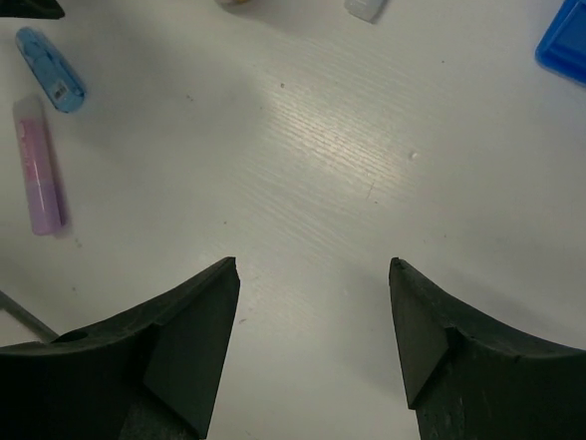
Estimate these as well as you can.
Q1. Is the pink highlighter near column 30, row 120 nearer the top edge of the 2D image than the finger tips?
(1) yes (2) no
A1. (1) yes

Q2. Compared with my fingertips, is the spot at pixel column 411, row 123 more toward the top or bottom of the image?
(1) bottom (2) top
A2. (2) top

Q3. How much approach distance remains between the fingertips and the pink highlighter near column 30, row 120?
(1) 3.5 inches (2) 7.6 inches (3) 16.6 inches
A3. (2) 7.6 inches

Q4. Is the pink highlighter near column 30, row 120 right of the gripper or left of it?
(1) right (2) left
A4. (2) left

